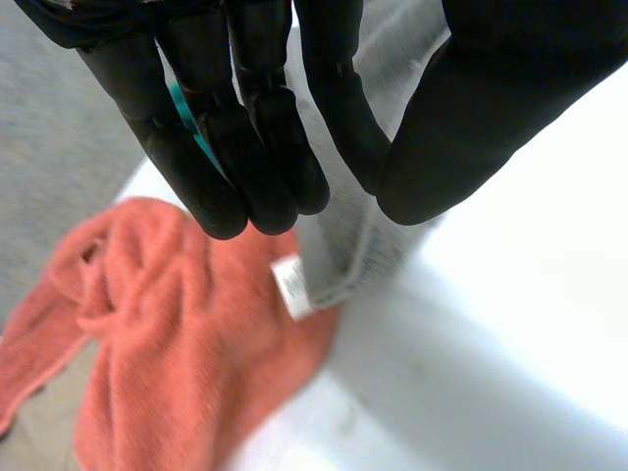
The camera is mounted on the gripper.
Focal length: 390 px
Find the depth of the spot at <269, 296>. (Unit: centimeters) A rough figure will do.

about 24 centimeters

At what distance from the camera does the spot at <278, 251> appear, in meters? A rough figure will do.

about 0.25 meters

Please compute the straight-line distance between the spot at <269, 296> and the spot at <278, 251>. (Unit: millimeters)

about 31 millimeters

